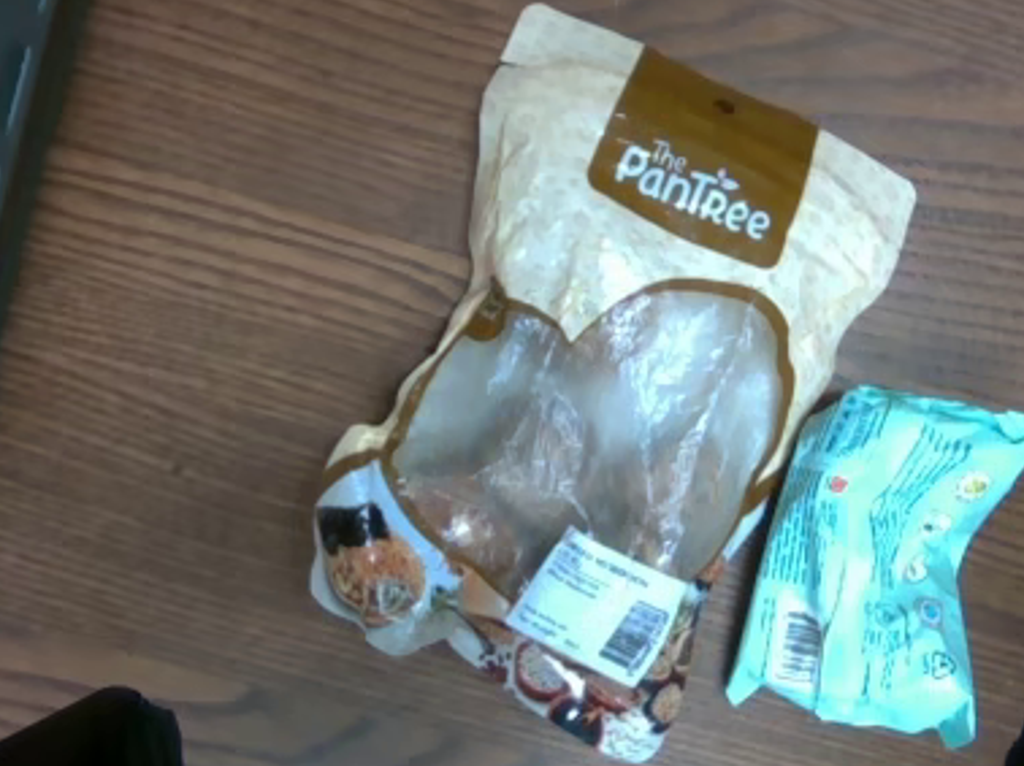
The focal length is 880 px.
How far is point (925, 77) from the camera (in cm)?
32.4
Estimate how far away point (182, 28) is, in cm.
30.2
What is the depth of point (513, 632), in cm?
27.9
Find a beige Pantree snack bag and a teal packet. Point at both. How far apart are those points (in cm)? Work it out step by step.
Beige Pantree snack bag: pixel (537, 510), depth ≈ 27.6 cm
Teal packet: pixel (911, 464), depth ≈ 28.5 cm
Gap across the image ≈ 12.2 cm
Depth gap = 28.5 - 27.6 = 0.9 cm
Total distance = sqrt(gap across the image^2 + depth gap^2) = sqrt(12.2^2 + 0.9^2) = 12.2 cm
